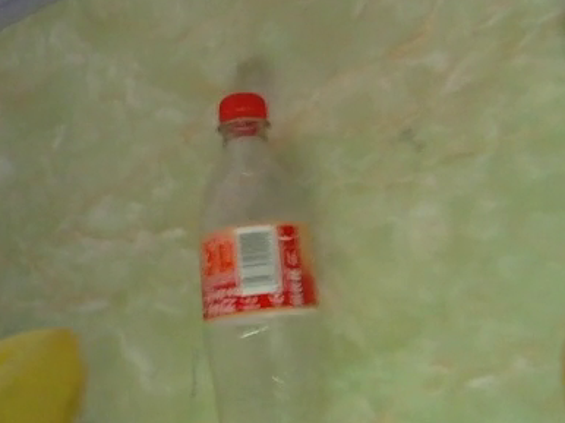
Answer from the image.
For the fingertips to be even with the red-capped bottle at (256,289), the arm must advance 15.3 cm.
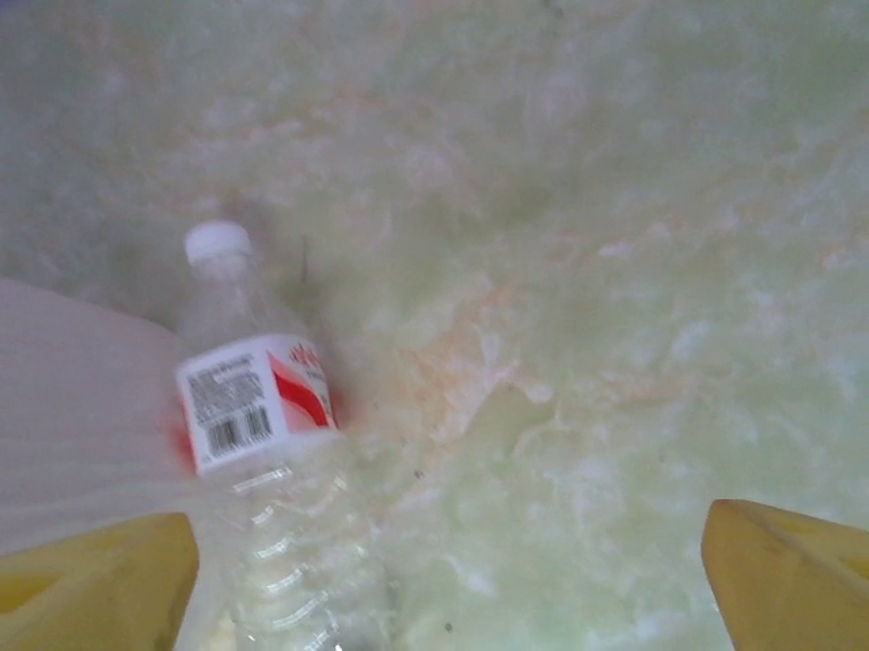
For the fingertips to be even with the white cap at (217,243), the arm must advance 18.9 cm.
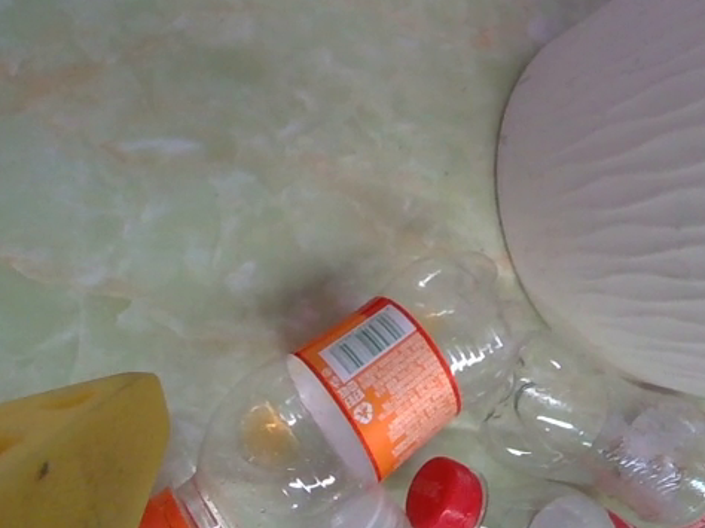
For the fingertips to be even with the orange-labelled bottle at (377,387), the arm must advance 7.3 cm.
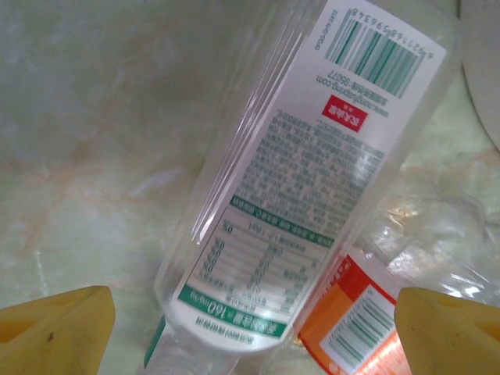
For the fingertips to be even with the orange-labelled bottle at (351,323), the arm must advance 1.3 cm.
